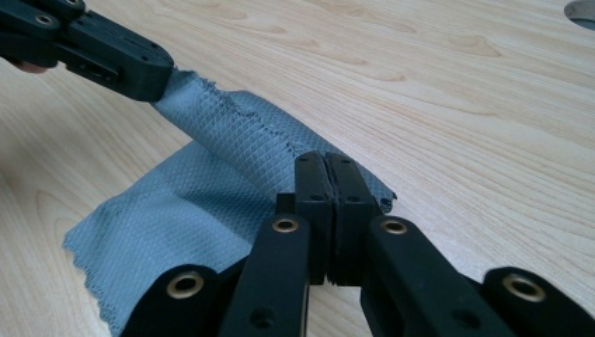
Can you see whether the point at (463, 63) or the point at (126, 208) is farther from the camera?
The point at (463, 63)
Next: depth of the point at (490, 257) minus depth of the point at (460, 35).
-3.9 inches
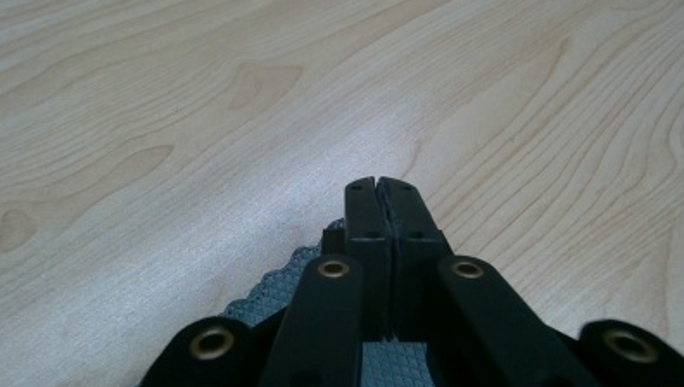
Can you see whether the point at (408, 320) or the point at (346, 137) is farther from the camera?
The point at (346, 137)
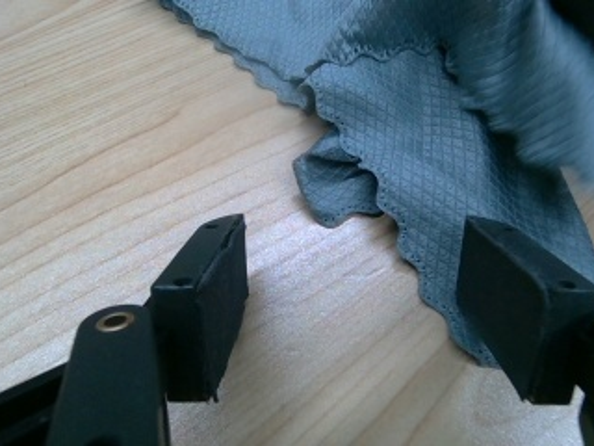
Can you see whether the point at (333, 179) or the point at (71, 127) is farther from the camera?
The point at (71, 127)
